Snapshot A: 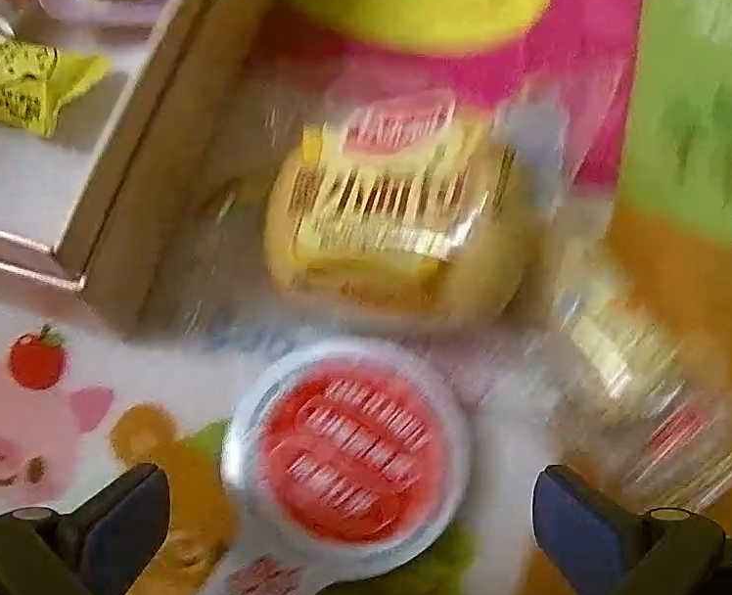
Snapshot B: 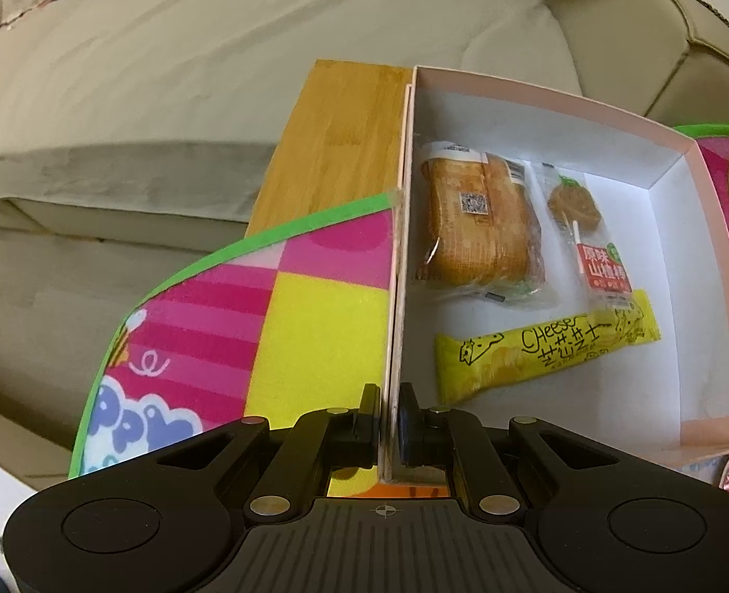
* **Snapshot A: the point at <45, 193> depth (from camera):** 0.205 meters
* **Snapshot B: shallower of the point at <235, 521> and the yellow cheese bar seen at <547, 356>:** The point at <235, 521>
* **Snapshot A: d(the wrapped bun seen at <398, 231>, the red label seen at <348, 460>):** 0.059 meters
